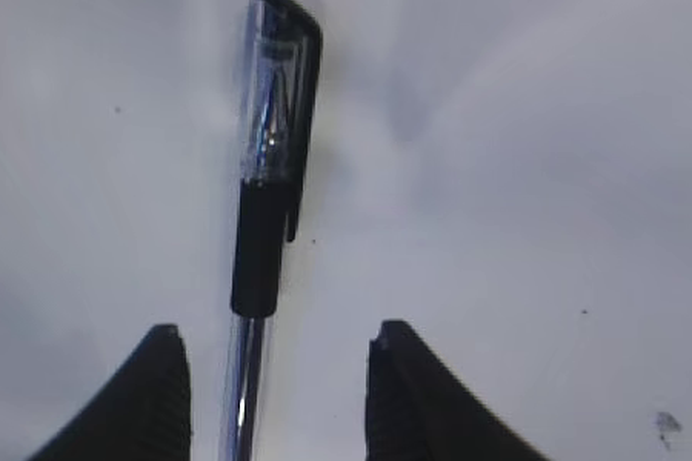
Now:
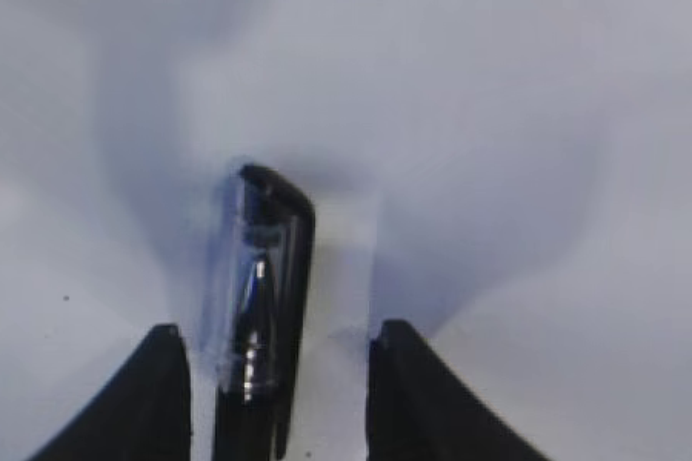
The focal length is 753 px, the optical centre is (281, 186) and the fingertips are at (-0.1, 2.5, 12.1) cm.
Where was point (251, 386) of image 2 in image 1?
[267, 175]
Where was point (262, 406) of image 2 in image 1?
[276, 193]
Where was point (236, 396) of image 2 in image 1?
[256, 183]
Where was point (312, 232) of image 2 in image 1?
[320, 51]
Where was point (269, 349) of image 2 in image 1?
[282, 147]
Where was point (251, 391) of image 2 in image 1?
[267, 179]
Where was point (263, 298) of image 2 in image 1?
[278, 103]
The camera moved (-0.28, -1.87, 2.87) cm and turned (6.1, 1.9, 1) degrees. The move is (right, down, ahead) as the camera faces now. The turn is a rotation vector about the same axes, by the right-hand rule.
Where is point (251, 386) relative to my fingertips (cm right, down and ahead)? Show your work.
Same point in image 1: (267, 175)
Lens distortion: small
With the camera's turn undone = (267, 175) rotated by (-6.1, -1.9, -1) degrees = (242, 256)
Parallax in y = 256 - 386 = -130 px
Pixels from centre = 256 - 186 = 70 px
Depth = (focal length × move down - pixels from centre × move ahead) / parallax = (753 × (-1.87) - 70 × 2.87) / (-130) = (-1408.11 - 200.9) / (-130) = -1609.01 / (-130) = 12.4 cm
Right of the camera = (x - centre x) × depth / focal length = (251 - 281) × 12.4 / 753 = -0.5 cm
Down from the camera = (y - centre y) × depth / focal length = (386 - 186) × 12.4 / 753 = 3.3 cm
From the fingertips = (right, down, depth) - fingertips = (-0.5, 3.3, 12.4) - (-0.1, 2.5, 12.1) = (-0.4, 0.8, 0.3) cm
If I closed now, would that point be between the fingertips? yes
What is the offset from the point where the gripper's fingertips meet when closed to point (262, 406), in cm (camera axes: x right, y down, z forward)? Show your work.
Same point in image 1: (276, 193)
Lens distortion: small
With the camera's turn undone = (276, 193) rotated by (-6.1, -1.9, -1) degrees = (252, 274)
Parallax in y = 274 - 406 = -132 px
Pixels from centre = 274 - 186 = 88 px
Depth = (focal length × move down - pixels from centre × move ahead) / parallax = (753 × (-1.87) - 88 × 2.87) / (-132) = (-1408.11 - 252.56) / (-132) = -1660.67 / (-132) = 12.6 cm
Right of the camera = (x - centre x) × depth / focal length = (262 - 281) × 12.6 / 753 = -0.3 cm
Down from the camera = (y - centre y) × depth / focal length = (406 - 186) × 12.6 / 753 = 3.7 cm
From the fingertips = (right, down, depth) - fingertips = (-0.3, 3.7, 12.6) - (-0.1, 2.5, 12.1) = (-0.2, 1.2, 0.5) cm
If I closed now, would that point be between the fingertips? maybe
